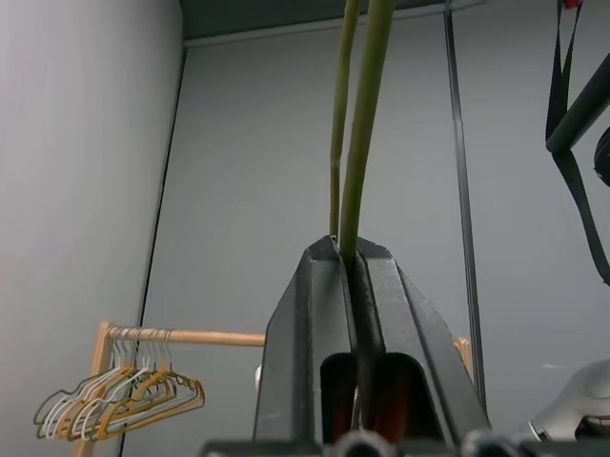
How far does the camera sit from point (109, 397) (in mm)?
719

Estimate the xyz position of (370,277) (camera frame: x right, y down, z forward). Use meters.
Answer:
(0.013, 0.009, 0.073)

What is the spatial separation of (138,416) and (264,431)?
791 mm

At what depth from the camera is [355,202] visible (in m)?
0.082

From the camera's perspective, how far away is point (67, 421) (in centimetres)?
64.4

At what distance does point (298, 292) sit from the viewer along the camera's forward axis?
0.238 ft

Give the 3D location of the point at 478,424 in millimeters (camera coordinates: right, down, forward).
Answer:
(28, 31, 60)

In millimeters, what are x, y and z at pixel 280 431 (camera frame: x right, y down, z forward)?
(-4, 31, 59)

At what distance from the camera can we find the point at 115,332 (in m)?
0.784

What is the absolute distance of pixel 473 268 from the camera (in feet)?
3.989

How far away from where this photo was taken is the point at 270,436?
0.059 metres

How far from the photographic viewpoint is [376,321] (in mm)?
66

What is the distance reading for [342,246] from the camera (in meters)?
0.081
